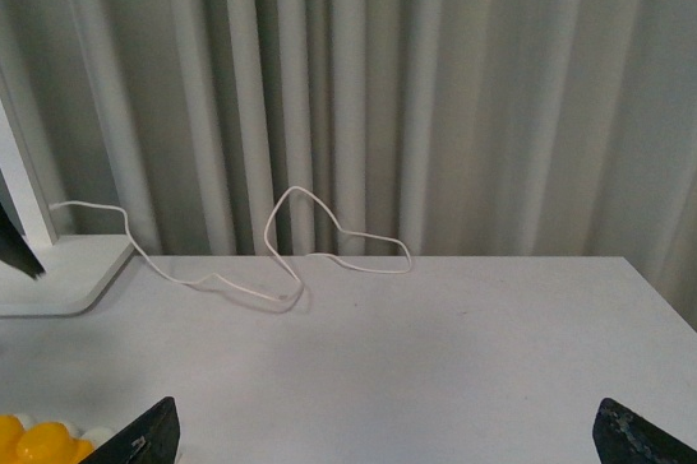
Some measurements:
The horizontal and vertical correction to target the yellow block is 187 mm left and 152 mm down.
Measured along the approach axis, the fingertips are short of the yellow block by 121 mm.
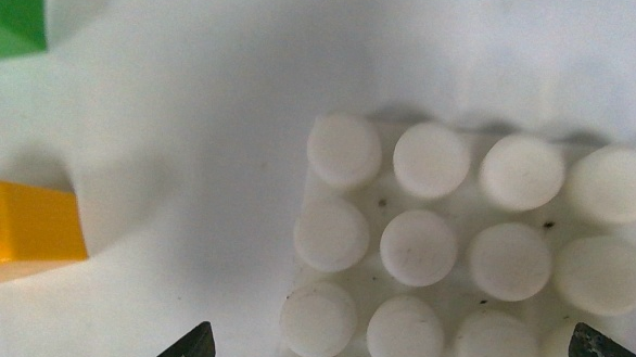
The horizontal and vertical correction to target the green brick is 150 mm left and 53 mm up.
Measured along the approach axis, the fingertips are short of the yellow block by 67 mm.
